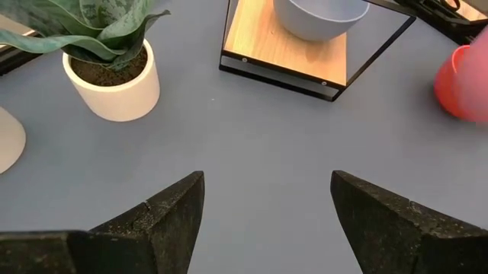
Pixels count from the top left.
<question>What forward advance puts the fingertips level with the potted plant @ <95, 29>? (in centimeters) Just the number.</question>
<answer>12.1</answer>
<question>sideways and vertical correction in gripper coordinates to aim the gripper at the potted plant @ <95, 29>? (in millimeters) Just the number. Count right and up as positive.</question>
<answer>-133, 72</answer>
